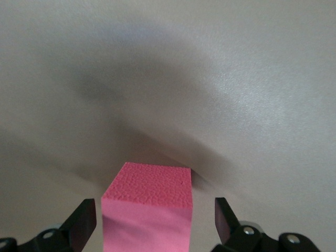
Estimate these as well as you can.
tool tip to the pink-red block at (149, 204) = 44 mm
